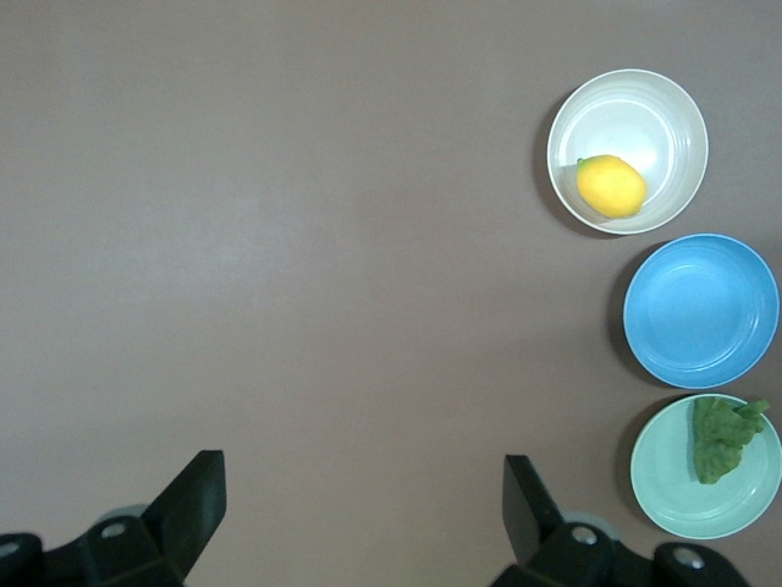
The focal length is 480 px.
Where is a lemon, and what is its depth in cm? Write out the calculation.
Position in the image: (612, 186)
Edges: (577, 185), (645, 185)
Apparent size = 645 - 577 = 68 px
True size ≈ 7.6 cm
Depth = focal length × true size / apparent size = 480 × 7.6 / 68 = 53.6 cm
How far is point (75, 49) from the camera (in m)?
0.586
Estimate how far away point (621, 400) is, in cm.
62.8
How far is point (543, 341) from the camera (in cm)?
62.1
